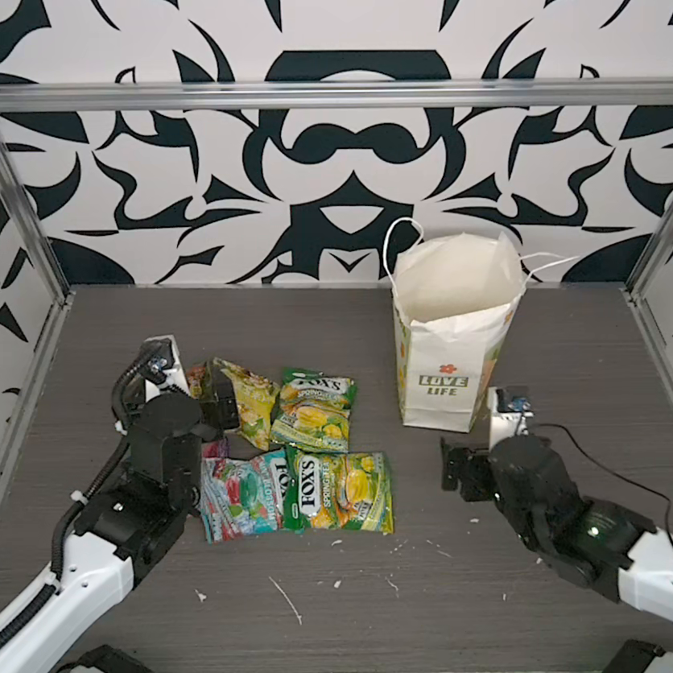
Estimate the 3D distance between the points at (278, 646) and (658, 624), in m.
0.474
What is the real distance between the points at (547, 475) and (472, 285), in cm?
49.7
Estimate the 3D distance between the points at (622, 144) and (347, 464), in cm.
71.3
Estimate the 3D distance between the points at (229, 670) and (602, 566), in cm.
49.7
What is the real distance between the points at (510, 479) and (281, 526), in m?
0.394
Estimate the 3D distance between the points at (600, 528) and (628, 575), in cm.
5.1
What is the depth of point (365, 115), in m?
0.994
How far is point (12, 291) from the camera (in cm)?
110.1
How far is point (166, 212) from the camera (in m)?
1.150
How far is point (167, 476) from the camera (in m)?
0.591
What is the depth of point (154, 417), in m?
0.585
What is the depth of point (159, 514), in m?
0.589
